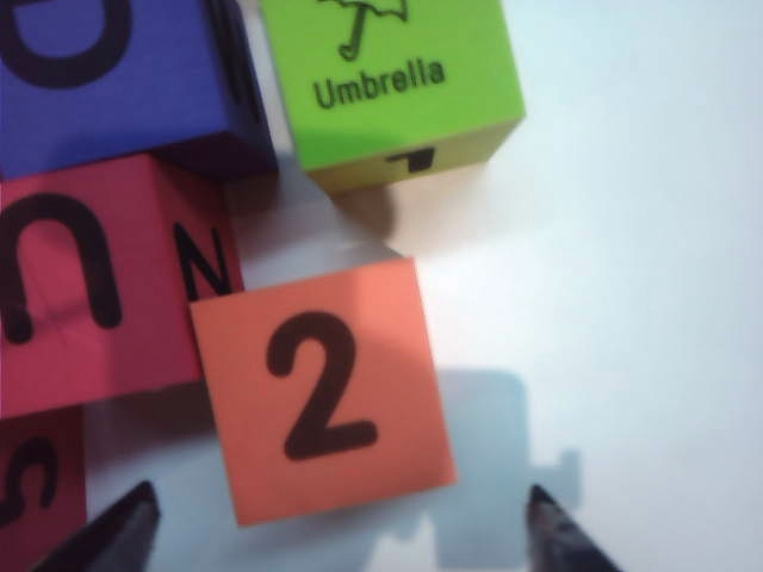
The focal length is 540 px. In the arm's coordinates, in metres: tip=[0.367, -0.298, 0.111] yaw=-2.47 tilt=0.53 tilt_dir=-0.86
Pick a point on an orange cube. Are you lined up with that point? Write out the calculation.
Orange cube: pixel (323, 391)
Going straight down, the gripper lands at: (350, 465)
Error right in the image ≈ -0.006 m
Error up in the image ≈ 0.016 m
Image right, in the arm's axes = (cos(yaw), sin(yaw)) = (cos(-2.47), sin(-2.47)) = (-0.783, -0.622)
Image up, in the arm's axes = (-sin(yaw), cos(yaw)) = (0.622, -0.783)
Move = error right × image right + error up × image up = -0.006 × (-0.783, -0.622) + 0.016 × (0.622, -0.783) = (0.015, -0.009) m
Target = tip + move = (0.367, -0.298) + (0.015, -0.009) = (0.382, -0.307) m
Length of the move = √(0.015² + (-0.009)²) = 0.017 m
Lined up (within 0.02 m)? 0.017 < 0.02, so yes
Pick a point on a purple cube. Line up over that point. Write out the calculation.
Purple cube: pixel (113, 78)
Going straight down, the gripper lands at: (350, 465)
Error right in the image ≈ -0.052 m
Error up in the image ≈ 0.082 m
Image right, in the arm's axes = (cos(yaw), sin(yaw)) = (cos(-2.47), sin(-2.47)) = (-0.783, -0.622)
Image up, in the arm's axes = (-sin(yaw), cos(yaw)) = (0.622, -0.783)
Move = error right × image right + error up × image up = -0.052 × (-0.783, -0.622) + 0.082 × (0.622, -0.783) = (0.092, -0.032) m
Target = tip + move = (0.367, -0.298) + (0.092, -0.032) = (0.459, -0.330) m
Length of the move = √(0.092² + (-0.032)²) = 0.097 m
Lined up to begin with (within 0.02 m)? 0.097 ≥ 0.02, so no
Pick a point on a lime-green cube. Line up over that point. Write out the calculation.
Lime-green cube: pixel (394, 89)
Going straight down, the gripper lands at: (350, 465)
Error right in the image ≈ 0.007 m
Error up in the image ≈ 0.081 m
Image right, in the arm's axes = (cos(yaw), sin(yaw)) = (cos(-2.47), sin(-2.47)) = (-0.783, -0.622)
Image up, in the arm's axes = (-sin(yaw), cos(yaw)) = (0.622, -0.783)
Move = error right × image right + error up × image up = 0.007 × (-0.783, -0.622) + 0.081 × (0.622, -0.783) = (0.045, -0.068) m
Target = tip + move = (0.367, -0.298) + (0.045, -0.068) = (0.412, -0.366) m
Length of the move = √(0.045² + (-0.068)²) = 0.082 m
Lined up to begin with (within 0.02 m)? 0.082 ≥ 0.02, so no
